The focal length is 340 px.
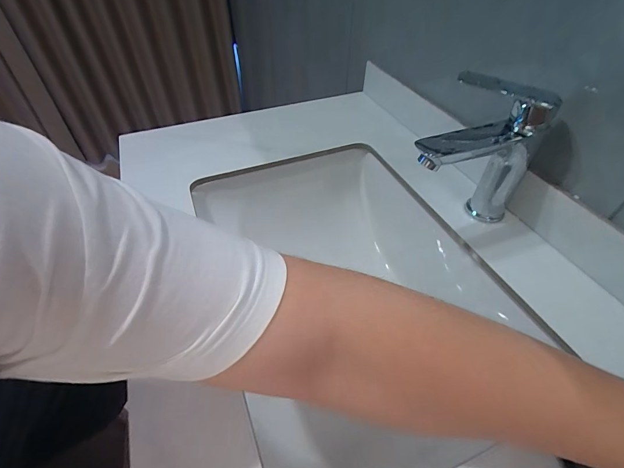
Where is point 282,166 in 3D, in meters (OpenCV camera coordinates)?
(-0.049, -0.112, 0.556)

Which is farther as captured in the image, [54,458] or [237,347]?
[54,458]

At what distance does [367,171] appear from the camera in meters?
0.593

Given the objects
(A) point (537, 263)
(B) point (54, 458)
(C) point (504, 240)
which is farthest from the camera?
(B) point (54, 458)

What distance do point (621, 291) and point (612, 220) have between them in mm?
75

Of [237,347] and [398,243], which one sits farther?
[398,243]

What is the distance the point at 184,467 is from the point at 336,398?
14.3 centimetres

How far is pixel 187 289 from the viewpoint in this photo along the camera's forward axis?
18.7 centimetres

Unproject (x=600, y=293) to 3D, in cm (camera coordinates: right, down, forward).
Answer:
(29.1, 6.0, 34.1)

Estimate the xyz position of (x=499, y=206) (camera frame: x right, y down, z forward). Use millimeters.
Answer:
(242, -36, 436)

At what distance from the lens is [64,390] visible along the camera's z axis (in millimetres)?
564

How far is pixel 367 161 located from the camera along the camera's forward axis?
590 millimetres

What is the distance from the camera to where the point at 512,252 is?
1.313ft

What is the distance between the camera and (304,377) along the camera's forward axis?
20.9 centimetres

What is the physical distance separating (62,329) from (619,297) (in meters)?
0.489

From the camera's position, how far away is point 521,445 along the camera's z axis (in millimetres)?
218

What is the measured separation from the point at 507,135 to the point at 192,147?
0.491 m

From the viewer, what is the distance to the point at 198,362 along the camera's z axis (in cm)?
19.4

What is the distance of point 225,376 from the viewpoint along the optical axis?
0.205 metres

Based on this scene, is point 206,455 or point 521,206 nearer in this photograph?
point 206,455

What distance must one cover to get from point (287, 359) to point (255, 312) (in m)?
0.036

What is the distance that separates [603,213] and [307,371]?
370 mm

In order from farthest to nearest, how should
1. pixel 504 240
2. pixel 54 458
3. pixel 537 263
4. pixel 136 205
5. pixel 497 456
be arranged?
pixel 54 458 > pixel 504 240 > pixel 537 263 > pixel 497 456 > pixel 136 205
